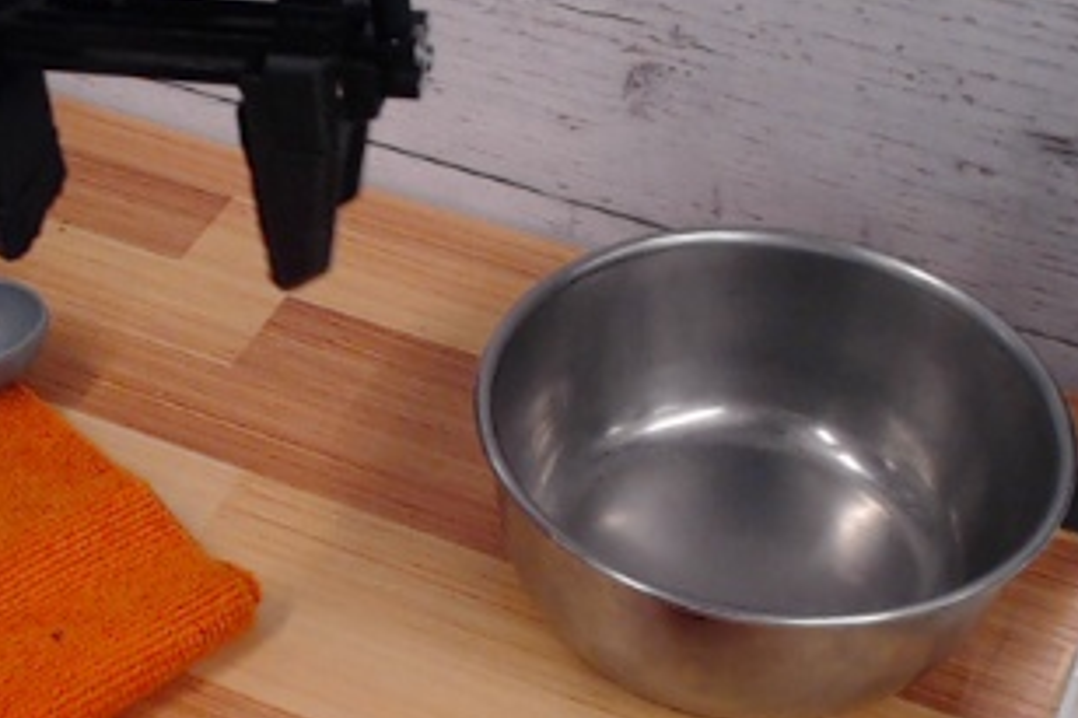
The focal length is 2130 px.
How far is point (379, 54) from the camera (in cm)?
33.1
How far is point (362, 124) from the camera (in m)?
0.36
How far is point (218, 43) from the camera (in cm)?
33.8
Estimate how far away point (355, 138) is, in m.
0.36
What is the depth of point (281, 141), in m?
0.34
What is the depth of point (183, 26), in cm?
34.0
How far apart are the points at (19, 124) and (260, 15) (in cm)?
5.7
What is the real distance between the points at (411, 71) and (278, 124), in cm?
2.2
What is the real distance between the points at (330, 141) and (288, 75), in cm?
1.4
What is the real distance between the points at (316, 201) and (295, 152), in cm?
1.1
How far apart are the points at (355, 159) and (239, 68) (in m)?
0.04
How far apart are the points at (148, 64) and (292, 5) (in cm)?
3.0
